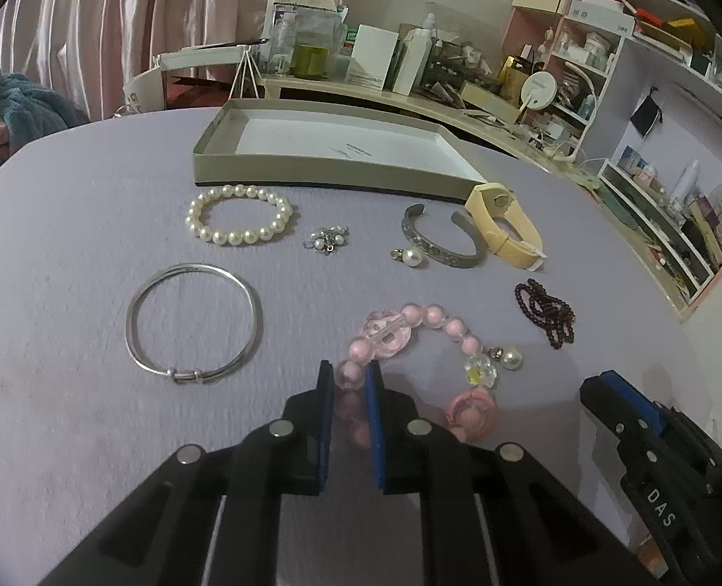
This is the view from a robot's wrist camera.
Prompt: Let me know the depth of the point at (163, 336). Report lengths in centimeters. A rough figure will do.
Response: approximately 12 cm

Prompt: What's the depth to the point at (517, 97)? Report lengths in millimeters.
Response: approximately 848 mm

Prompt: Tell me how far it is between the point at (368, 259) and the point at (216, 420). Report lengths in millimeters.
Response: approximately 126 mm

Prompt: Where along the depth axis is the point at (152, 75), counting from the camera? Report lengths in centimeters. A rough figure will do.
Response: approximately 39 cm

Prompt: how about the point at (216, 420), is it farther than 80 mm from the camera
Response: yes

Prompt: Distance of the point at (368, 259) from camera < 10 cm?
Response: no

